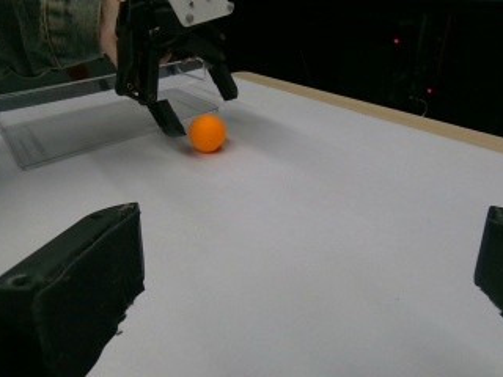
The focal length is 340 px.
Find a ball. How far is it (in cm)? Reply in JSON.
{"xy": [208, 132], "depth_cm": 36.0}
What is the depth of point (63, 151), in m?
0.385
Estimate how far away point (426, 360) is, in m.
0.170
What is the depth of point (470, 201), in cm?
28.3
